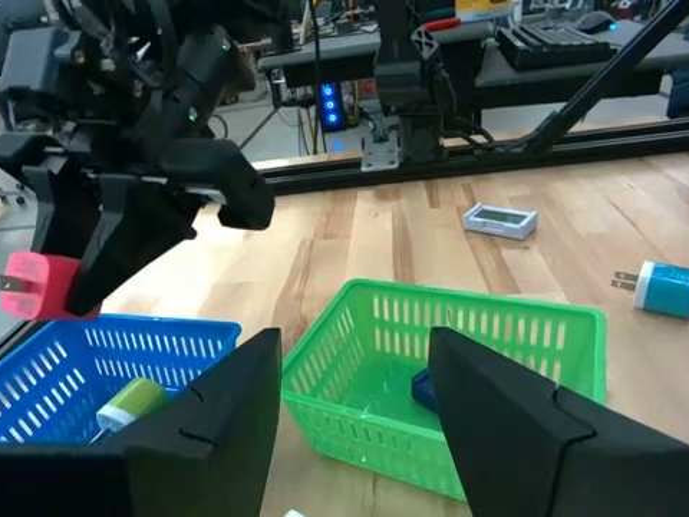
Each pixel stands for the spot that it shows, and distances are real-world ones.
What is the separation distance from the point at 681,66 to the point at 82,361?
2.972 feet

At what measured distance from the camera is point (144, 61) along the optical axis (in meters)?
0.250

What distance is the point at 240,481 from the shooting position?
0.068 m

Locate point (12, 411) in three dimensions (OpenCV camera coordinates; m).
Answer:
(-0.215, 0.099, 0.283)

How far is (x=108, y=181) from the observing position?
231mm

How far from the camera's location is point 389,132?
64.3 cm

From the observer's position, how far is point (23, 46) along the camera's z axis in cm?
21.4

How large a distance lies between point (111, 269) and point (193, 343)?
0.082 metres

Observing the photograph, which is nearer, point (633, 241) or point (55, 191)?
point (55, 191)

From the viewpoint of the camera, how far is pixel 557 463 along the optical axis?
0.061m

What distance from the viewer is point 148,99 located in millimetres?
247

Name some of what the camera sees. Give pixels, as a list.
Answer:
- green slotted tray (355, 398)

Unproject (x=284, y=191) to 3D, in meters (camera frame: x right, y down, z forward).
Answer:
(-0.084, -0.093, 0.646)

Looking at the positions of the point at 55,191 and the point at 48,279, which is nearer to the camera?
the point at 48,279

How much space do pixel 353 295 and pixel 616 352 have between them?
17.1cm

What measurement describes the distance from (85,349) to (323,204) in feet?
1.113

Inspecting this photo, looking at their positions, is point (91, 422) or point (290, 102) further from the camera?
point (290, 102)

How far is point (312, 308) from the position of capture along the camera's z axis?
0.394 m
